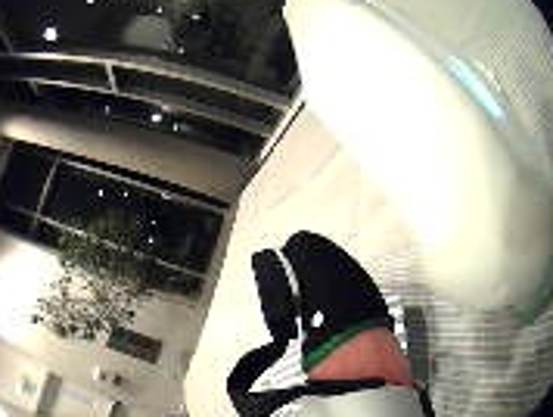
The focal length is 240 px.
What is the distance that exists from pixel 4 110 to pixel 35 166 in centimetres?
118.9

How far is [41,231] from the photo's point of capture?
88.66 inches

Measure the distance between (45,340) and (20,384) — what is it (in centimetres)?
115.4

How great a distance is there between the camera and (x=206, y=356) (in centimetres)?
71.8

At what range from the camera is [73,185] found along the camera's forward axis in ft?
8.558

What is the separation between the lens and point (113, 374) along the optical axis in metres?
2.240

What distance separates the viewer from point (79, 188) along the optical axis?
2.648 meters

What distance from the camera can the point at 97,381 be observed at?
212.5cm

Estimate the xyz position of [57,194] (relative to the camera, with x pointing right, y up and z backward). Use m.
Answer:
(-3.052, 0.233, -2.459)

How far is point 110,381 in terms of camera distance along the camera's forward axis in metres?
2.199

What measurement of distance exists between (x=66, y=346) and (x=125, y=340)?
2.841 feet

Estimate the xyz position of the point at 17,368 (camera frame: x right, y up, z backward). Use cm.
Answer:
(-352.1, -253.3, -165.1)

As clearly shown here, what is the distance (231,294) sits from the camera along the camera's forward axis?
0.774 meters

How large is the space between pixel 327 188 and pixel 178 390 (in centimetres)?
365.3

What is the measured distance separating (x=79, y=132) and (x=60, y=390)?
380.6 cm

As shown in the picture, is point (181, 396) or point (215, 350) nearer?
point (215, 350)

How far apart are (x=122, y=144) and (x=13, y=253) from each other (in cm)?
236.0

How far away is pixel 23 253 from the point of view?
1985 millimetres

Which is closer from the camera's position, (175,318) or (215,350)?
(215,350)

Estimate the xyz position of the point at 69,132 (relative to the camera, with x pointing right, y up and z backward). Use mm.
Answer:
(-2065, 859, -1807)
